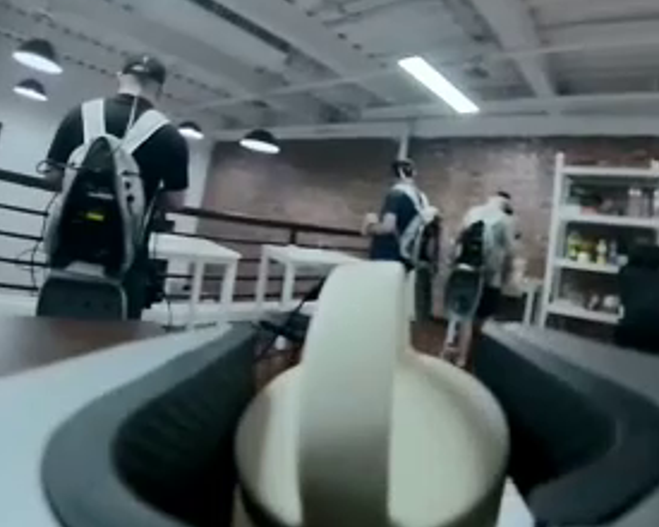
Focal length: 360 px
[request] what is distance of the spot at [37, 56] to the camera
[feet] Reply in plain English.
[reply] Around 8.8 ft.
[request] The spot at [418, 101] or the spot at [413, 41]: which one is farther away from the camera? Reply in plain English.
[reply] The spot at [418, 101] is deeper.
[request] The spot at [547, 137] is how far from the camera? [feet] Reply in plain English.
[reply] Depth: 11.4 ft.
